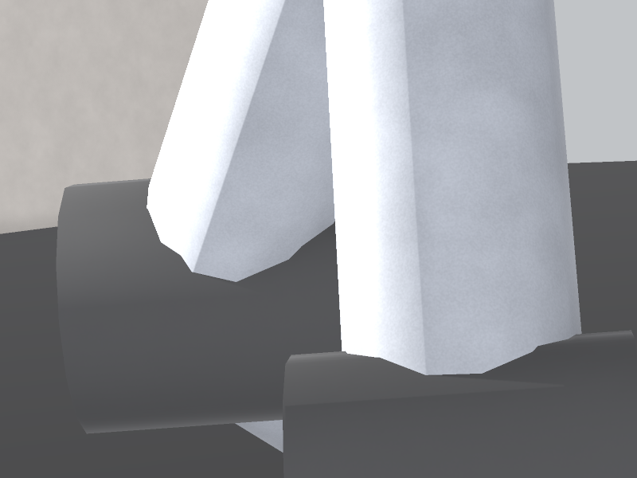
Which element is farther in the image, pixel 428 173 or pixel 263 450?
pixel 263 450

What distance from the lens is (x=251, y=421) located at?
3.191ft

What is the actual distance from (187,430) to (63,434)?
0.107 meters

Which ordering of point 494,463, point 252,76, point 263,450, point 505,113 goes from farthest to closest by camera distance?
1. point 263,450
2. point 252,76
3. point 505,113
4. point 494,463

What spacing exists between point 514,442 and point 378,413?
0.040 metres

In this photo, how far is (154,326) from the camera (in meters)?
0.936

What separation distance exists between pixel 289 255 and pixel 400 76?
16.3 cm

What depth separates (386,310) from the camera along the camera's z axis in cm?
76.6

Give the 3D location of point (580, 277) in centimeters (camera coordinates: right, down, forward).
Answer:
(31.2, 4.6, 307.0)

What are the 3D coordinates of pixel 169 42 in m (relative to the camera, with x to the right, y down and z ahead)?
(-0.304, -0.400, 5.269)

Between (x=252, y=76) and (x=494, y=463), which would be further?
(x=252, y=76)

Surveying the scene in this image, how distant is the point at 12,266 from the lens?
4049 millimetres

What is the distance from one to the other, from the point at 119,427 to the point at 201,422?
0.031 metres

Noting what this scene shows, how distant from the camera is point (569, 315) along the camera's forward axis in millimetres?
776

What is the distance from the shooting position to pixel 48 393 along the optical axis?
2354mm

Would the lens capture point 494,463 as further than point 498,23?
No

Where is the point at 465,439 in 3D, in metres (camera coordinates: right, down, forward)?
(0.042, 0.057, 0.734)

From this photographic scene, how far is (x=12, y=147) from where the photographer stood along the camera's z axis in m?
4.997

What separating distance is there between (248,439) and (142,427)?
98.9 cm

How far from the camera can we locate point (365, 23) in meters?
0.796

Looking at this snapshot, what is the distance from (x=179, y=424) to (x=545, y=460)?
269mm

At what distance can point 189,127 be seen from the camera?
3.026ft

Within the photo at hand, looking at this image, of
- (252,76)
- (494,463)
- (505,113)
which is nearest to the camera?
(494,463)
